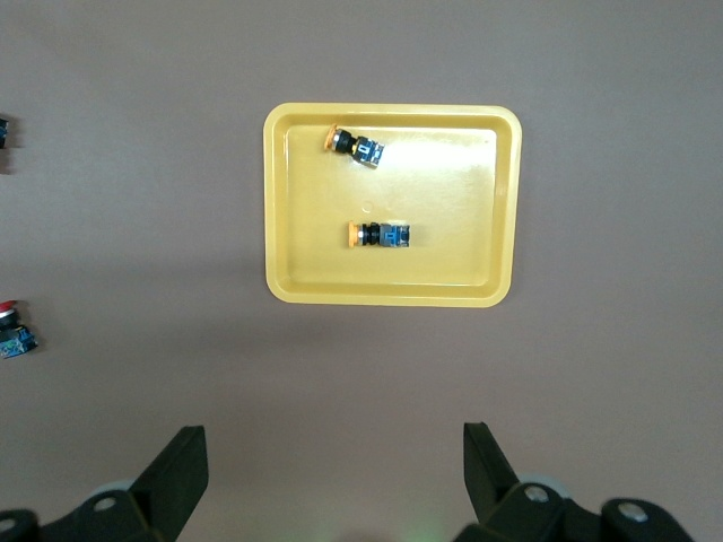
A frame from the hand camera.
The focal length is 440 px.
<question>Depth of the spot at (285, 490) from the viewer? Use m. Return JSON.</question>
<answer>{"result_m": 0.685}</answer>
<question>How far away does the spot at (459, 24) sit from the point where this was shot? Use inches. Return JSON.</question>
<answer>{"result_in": 22.0}</answer>
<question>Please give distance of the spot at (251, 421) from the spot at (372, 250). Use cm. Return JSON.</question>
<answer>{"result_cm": 32.2}</answer>
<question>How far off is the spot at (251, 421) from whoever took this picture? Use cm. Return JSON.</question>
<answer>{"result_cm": 66.6}</answer>
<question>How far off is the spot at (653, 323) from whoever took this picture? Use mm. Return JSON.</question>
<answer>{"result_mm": 618}</answer>
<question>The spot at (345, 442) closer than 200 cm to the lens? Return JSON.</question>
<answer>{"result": true}</answer>
